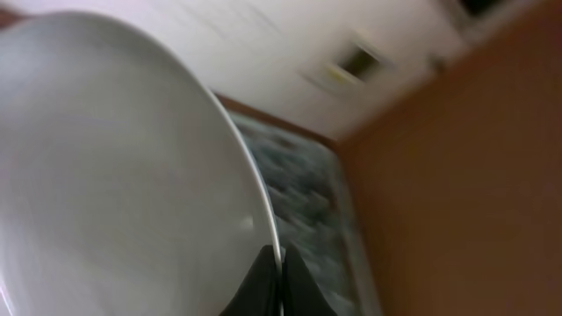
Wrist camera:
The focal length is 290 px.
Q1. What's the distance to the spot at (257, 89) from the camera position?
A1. 61.9 cm

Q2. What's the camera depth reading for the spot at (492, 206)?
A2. 41.4 cm

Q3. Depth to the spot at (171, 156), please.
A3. 11.8 cm

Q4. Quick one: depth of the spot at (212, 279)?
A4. 11.7 cm

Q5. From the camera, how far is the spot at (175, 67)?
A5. 11.0 cm

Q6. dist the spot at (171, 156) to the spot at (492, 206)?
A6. 47.0 cm

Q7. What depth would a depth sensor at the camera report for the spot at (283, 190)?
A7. 51.3 cm

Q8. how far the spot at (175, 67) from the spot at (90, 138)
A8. 5.1 cm

